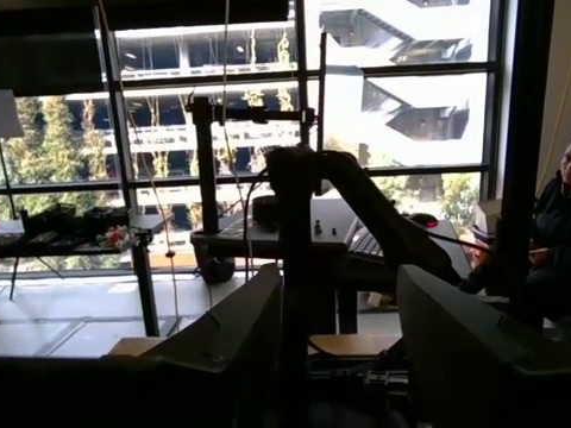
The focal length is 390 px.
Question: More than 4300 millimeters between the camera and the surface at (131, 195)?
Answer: no

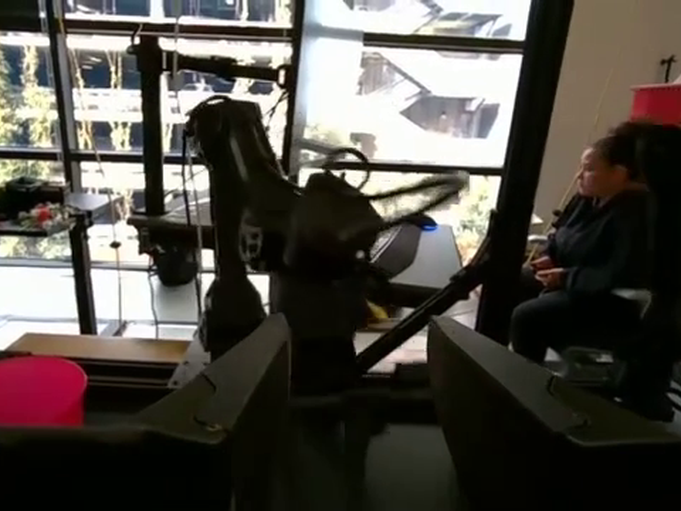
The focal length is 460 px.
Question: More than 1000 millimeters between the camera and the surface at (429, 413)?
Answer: no

